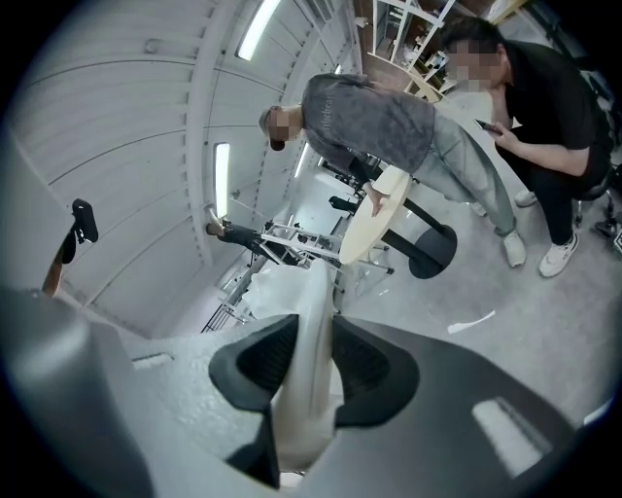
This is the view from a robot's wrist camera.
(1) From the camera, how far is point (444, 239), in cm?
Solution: Approx. 102.0 cm.
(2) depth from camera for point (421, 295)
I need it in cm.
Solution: Approx. 101.8 cm.
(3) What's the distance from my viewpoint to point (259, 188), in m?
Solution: Approx. 3.369 m.
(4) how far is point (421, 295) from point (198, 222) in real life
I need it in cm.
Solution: Approx. 283.2 cm.
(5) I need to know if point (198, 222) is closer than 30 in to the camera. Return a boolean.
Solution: False
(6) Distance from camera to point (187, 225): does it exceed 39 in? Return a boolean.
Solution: True
